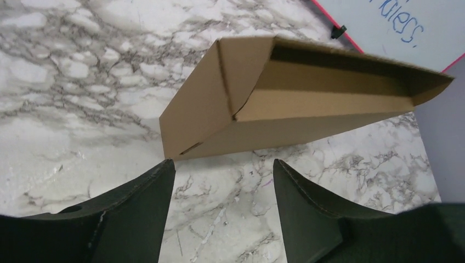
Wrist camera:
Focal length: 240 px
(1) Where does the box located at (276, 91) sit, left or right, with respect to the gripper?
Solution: right
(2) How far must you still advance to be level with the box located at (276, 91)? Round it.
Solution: 0.05 meters from the fingertips.
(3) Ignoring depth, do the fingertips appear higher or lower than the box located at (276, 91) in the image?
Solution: In the image, the fingertips appear lower than the box located at (276, 91).
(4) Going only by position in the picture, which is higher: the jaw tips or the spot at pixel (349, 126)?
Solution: In the picture, the spot at pixel (349, 126) appears higher than the jaw tips.
